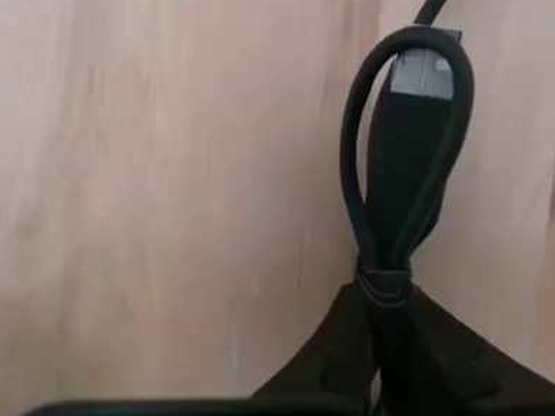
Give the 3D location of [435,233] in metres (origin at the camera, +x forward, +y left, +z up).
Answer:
(0.111, -0.039, -0.006)

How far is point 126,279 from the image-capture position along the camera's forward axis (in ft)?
0.391

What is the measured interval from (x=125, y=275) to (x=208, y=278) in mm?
20

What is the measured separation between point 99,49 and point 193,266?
5.6 centimetres

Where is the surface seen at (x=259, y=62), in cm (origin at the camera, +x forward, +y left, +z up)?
(11.4, 0.4, 3.5)

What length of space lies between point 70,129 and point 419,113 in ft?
0.271

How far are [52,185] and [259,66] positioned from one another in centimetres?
5.8

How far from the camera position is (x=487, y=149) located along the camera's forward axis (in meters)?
0.109

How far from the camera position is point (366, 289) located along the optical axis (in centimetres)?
9.5

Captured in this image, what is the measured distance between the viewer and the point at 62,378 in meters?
0.122

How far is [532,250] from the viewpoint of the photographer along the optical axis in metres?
0.108

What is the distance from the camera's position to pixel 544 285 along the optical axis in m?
0.108

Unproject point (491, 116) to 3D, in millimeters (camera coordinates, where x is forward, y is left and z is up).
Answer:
(108, -52, 23)

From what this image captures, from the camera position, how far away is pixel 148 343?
0.391ft

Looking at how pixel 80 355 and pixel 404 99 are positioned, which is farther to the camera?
pixel 80 355

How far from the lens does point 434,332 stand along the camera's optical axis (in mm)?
76

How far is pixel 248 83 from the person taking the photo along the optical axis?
4.52 inches

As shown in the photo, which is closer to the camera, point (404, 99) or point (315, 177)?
point (404, 99)

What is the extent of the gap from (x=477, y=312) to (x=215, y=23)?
95 millimetres

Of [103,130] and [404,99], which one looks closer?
[404,99]
